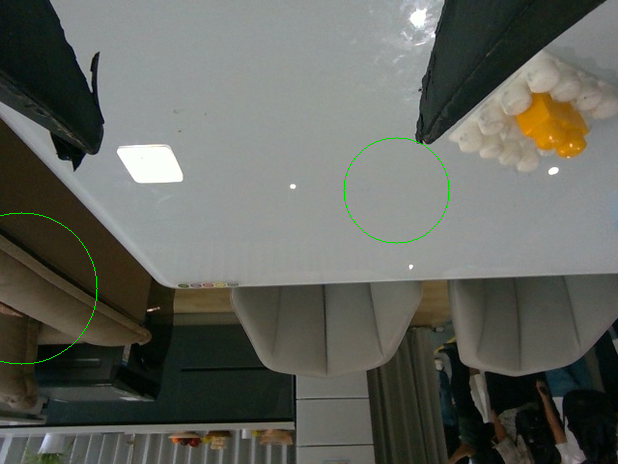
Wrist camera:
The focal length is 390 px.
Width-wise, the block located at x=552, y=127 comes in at 70 mm.
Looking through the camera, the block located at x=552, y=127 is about 381 mm away.
